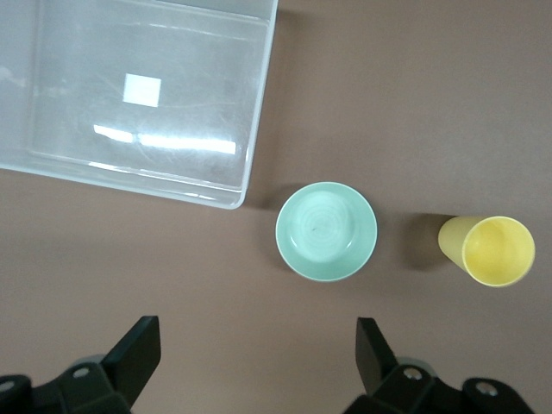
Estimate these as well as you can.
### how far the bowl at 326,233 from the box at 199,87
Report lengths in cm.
24.8 centimeters.

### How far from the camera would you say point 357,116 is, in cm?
42.4 centimeters.

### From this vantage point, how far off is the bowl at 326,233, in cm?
44.2 centimeters.

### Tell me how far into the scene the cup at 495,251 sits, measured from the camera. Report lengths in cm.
39.9 centimeters.

